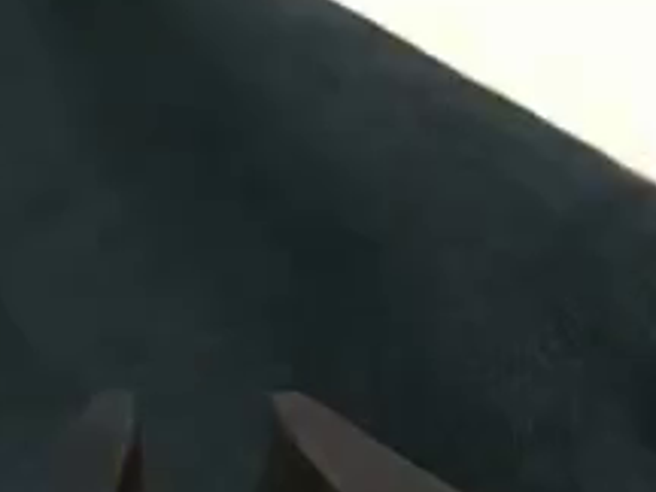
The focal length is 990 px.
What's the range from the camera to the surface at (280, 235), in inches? 9.8 inches.
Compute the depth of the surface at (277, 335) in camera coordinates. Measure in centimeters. 24.0 centimeters.
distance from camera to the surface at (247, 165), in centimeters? 25.4 centimeters.
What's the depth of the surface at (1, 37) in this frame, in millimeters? 273 millimeters.
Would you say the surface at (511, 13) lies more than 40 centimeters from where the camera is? No.
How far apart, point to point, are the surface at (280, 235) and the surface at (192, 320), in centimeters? 3.0 centimeters.
